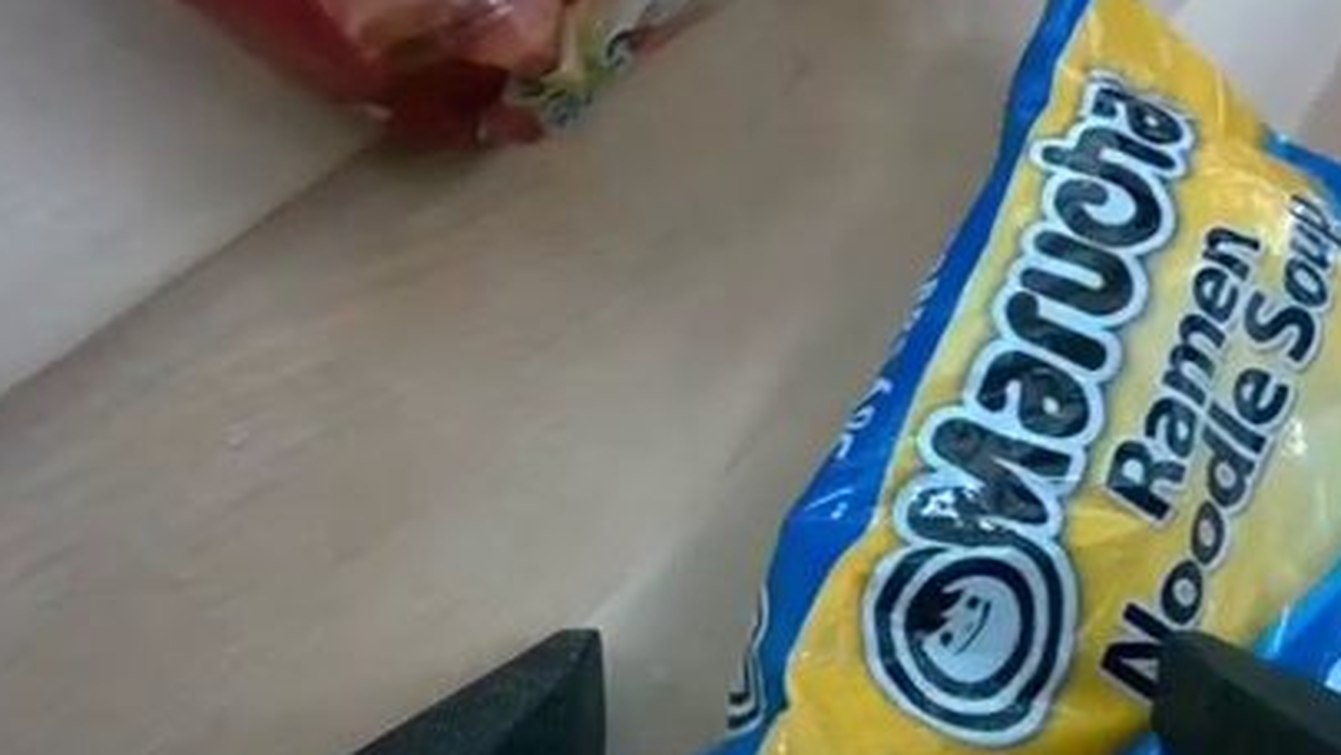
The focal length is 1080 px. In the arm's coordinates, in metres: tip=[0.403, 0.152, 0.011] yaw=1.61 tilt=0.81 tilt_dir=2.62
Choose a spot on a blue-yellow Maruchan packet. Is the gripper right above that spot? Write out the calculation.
Blue-yellow Maruchan packet: at (1173, 548)
Going straight down, the gripper lands at: (886, 677)
Offset right in the image ≈ 0.016 m
Offset up in the image ≈ 0.009 m
Image right, in the arm's axes = (cos(yaw), sin(yaw)) = (cos(1.61), sin(1.61)) = (-0.039, 0.999)
Image up, in the arm's axes = (-sin(yaw), cos(yaw)) = (-0.999, -0.039)
Move = offset right × image right + offset up × image up = 0.016 × (-0.039, 0.999) + 0.009 × (-0.999, -0.039) = (-0.010, 0.016) m
New position = tip + move = (0.403, 0.152) + (-0.010, 0.016) = (0.393, 0.168) m
Distance to move = √((-0.010)² + 0.016²) = 0.019 m
Lined up (within 0.02 m)? 0.019 < 0.02, so yes
